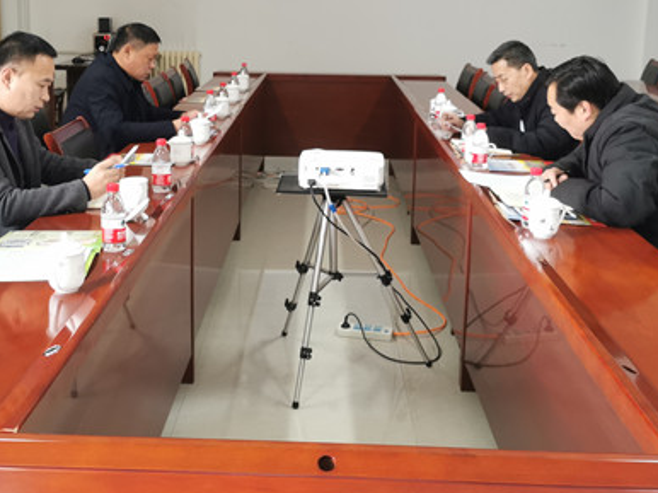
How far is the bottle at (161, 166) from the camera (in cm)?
288.2
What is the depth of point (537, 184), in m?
2.45
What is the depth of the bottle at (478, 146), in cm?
328.1
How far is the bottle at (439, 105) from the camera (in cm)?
427.2
